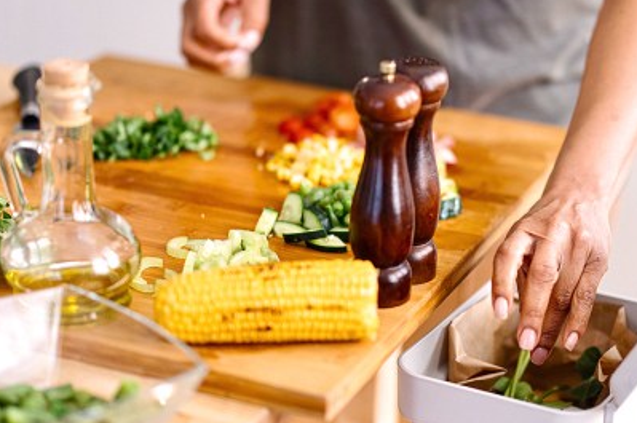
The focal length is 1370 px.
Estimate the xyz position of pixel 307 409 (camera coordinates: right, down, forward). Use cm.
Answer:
(-1, 17, 120)

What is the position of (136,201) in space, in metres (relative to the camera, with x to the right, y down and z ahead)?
(-0.22, -0.01, 1.65)

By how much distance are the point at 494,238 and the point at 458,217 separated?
5cm

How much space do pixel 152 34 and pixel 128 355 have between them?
95.6 inches

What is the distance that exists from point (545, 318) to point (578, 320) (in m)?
0.04

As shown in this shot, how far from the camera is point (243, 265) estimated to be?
4.48ft

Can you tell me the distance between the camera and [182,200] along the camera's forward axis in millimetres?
1655

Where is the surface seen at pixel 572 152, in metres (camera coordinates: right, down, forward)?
(0.29, -0.07, 1.55)

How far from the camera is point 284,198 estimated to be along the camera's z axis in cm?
166

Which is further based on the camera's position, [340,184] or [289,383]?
[340,184]

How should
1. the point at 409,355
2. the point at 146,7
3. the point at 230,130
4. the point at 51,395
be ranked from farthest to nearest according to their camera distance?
the point at 146,7 > the point at 230,130 > the point at 409,355 > the point at 51,395

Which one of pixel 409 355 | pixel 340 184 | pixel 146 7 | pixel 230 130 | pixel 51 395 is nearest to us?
pixel 51 395

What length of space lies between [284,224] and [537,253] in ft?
1.01

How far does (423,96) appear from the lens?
1.38m

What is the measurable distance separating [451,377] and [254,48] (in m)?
1.06

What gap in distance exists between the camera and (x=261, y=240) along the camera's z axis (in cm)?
148

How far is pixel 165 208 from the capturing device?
64.2 inches

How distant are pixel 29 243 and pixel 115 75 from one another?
2.88 ft

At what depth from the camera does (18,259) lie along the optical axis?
1.31m

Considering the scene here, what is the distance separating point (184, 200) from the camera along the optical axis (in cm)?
166

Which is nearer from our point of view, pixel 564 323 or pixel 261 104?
pixel 564 323

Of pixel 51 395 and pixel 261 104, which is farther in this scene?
pixel 261 104

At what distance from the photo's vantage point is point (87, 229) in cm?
132
